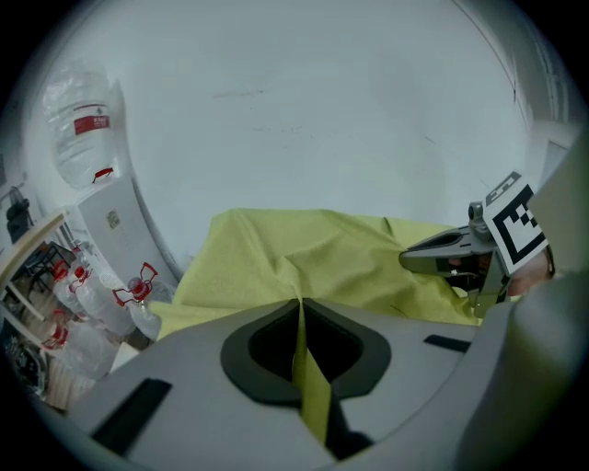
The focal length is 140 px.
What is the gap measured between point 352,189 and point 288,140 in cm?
28.9

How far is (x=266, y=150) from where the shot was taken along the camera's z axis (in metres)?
0.40

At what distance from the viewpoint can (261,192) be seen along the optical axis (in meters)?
0.48

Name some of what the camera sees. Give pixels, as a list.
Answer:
- tablecloth (303, 257)

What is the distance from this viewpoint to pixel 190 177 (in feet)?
1.37

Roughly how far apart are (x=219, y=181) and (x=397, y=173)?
675 millimetres

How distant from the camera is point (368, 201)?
51.6cm

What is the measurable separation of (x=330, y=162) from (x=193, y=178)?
1.619 feet

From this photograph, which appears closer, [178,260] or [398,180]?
[398,180]

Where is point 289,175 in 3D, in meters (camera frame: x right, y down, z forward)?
(-0.022, -0.201, 0.451)

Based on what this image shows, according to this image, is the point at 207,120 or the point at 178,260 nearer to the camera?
the point at 207,120

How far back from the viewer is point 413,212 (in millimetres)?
556

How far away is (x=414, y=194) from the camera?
0.50 metres

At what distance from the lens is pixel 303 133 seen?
38.0 cm

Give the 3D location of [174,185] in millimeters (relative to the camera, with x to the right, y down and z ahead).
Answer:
(-473, -190, 423)

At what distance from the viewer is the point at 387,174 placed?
456 mm

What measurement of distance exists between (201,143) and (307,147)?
0.36m

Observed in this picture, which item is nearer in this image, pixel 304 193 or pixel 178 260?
pixel 304 193
